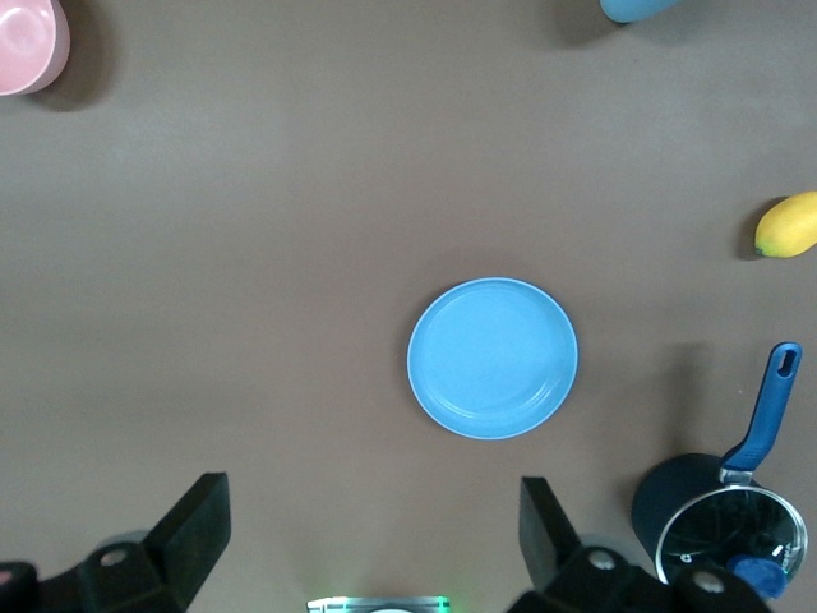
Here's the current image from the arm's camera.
- Which way to the blue plate at (492, 348) from the tool tip, left or right? Tell me briefly.
- Right, I think.
- Advance the TCP 8 in along its approach direction: would it remain short of the blue plate at (492, 348)?
- Yes
